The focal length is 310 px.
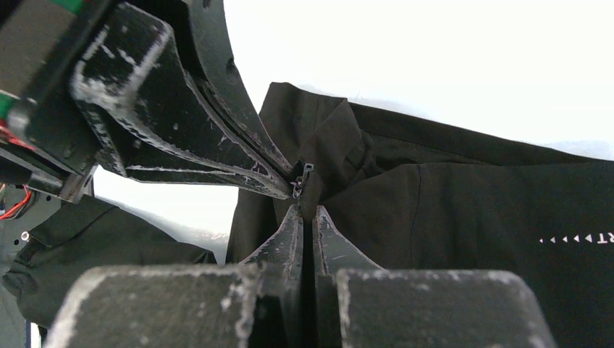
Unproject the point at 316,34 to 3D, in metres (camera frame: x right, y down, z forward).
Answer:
(0.007, -0.155, 0.345)

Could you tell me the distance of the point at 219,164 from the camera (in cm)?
11.6

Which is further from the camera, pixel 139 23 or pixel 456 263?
pixel 456 263

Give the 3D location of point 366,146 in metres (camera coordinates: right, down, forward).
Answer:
(0.056, -0.028, 0.304)

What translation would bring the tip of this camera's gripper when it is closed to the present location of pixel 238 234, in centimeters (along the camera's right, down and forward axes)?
(-6.5, 3.8, 14.1)

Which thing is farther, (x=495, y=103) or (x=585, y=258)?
(x=495, y=103)

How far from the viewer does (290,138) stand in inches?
12.40

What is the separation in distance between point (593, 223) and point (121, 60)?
340mm

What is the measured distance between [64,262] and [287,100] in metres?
0.259

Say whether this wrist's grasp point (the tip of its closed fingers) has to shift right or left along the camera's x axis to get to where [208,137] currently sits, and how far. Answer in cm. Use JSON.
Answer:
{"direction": "left", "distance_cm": 3.4}

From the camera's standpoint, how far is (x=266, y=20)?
357 millimetres

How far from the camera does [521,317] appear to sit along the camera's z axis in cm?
3.1

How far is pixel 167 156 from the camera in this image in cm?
13.0

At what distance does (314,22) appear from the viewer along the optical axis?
0.348 metres

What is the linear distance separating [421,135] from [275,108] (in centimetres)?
14.7

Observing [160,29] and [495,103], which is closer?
[160,29]

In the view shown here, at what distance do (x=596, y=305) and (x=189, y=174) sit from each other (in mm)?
318

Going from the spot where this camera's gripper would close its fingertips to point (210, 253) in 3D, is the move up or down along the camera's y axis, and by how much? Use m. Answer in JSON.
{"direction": "down", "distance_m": 0.054}

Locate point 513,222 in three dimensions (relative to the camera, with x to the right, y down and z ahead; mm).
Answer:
(171, 40, 259)

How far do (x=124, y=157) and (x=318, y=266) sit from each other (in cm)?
8.6

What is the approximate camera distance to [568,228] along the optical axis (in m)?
0.258

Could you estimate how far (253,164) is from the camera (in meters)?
0.134

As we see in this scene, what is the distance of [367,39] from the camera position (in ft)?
1.102

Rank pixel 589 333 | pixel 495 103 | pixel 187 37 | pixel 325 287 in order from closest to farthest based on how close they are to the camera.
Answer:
pixel 325 287, pixel 187 37, pixel 589 333, pixel 495 103

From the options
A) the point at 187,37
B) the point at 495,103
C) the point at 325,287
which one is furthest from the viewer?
the point at 495,103

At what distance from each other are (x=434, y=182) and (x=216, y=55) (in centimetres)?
22.2

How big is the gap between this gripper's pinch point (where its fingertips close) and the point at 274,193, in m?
0.022
